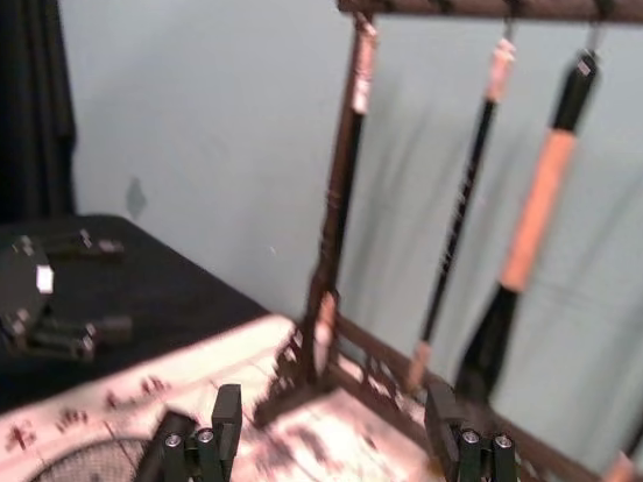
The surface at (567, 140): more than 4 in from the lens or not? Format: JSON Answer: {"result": true}
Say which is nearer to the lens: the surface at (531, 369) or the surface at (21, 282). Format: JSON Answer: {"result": "surface at (21, 282)"}
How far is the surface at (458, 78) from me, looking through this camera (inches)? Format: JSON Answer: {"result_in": 15}
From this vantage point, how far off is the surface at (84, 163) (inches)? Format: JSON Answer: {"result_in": 34}
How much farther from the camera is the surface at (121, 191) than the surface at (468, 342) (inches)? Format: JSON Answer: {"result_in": 21}
